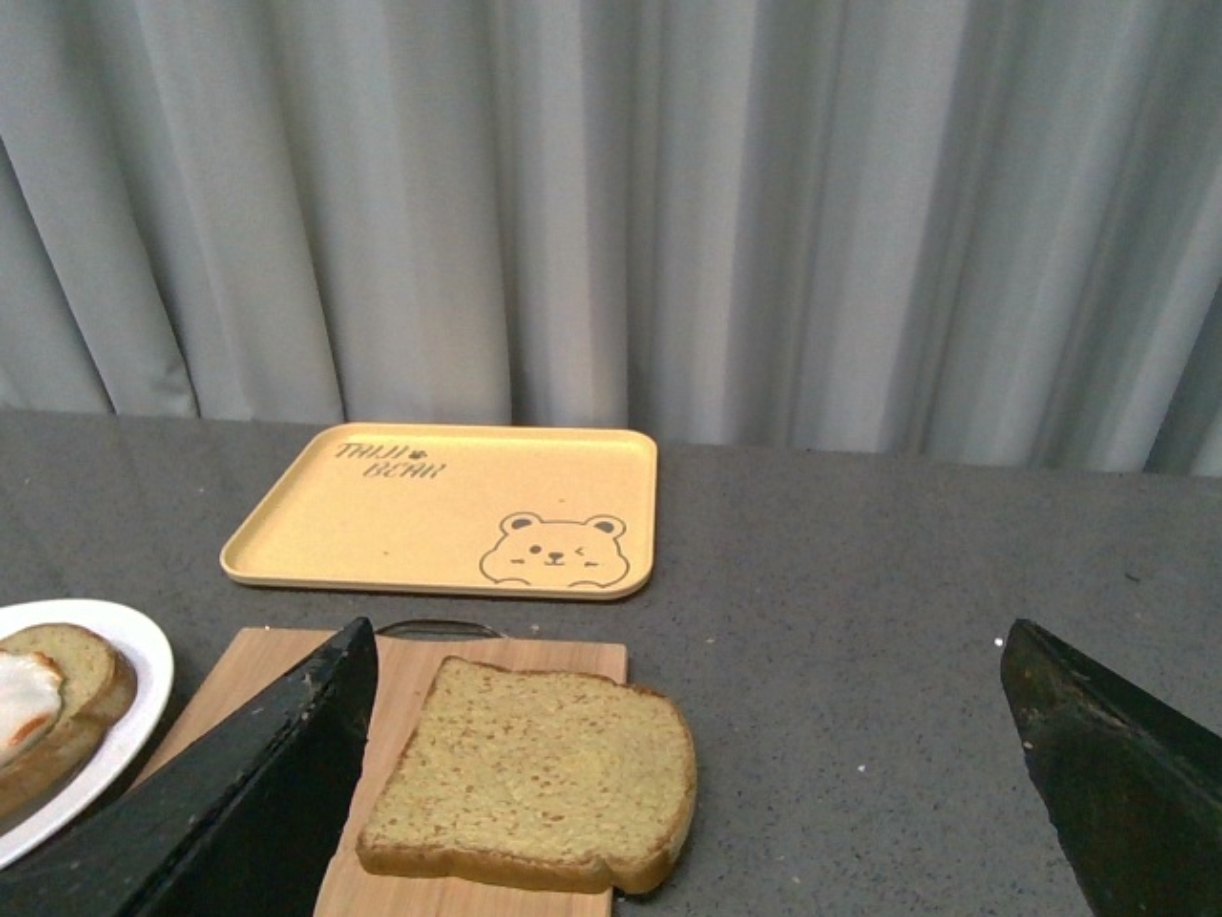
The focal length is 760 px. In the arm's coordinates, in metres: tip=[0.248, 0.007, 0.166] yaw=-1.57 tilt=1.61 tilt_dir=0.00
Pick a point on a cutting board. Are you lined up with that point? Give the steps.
Cutting board: pixel (260, 654)
Where the gripper would land if lowered vertically: below the image
Gap right in the image ≈ -0.225 m
Gap up in the image ≈ 0.270 m
Image right, in the arm's axes = (cos(yaw), sin(yaw)) = (cos(-1.57), sin(-1.57)) = (0.001, -1.000)
Image up, in the arm's axes = (-sin(yaw), cos(yaw)) = (1.000, 0.001)
Move = gap right × image right + gap up × image up = -0.225 × (0.001, -1.000) + 0.270 × (1.000, 0.001) = (0.270, 0.225) m
Target = tip + move = (0.248, 0.007) + (0.270, 0.225) = (0.518, 0.232) m
Length of the move = √(0.270² + 0.225²) = 0.351 m
Lined up (within 0.02 m)? 0.351 ≥ 0.02, so no
